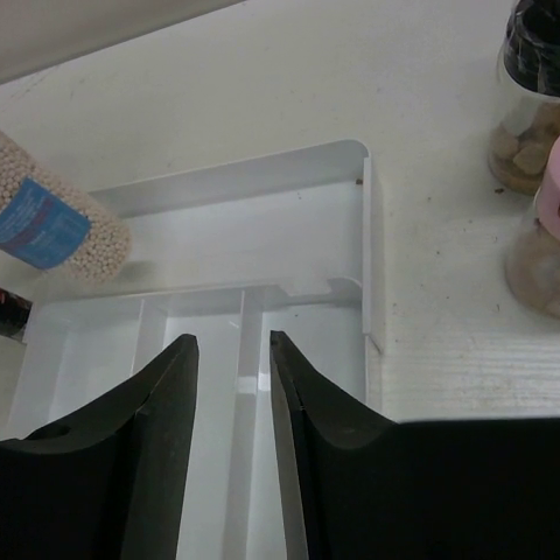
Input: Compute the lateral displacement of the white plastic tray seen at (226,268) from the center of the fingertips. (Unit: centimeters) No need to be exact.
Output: left: 1 cm
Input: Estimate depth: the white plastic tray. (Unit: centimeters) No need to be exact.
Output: 35 cm
